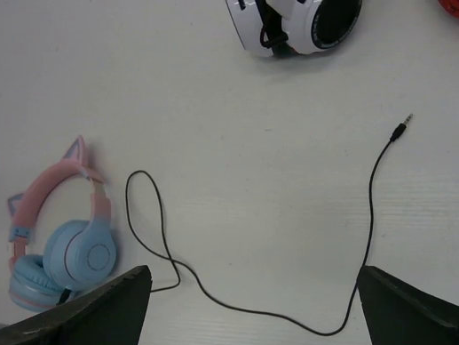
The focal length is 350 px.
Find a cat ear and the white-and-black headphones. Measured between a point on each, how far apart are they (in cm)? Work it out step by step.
Cat ear: at (76, 153), depth ≈ 49.6 cm
White-and-black headphones: at (307, 26), depth ≈ 34.0 cm
Offset across the image ≈ 32.2 cm
Depth offset = 49.6 − 34.0 = 15.6 cm
Total distance = √(offset across the image² + depth offset²) = √(32.2² + 15.6²) = 35.8 cm
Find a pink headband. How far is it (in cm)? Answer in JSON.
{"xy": [25, 204], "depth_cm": 51.6}
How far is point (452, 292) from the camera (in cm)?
32.1
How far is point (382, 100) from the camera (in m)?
0.370
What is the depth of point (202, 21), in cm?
47.4
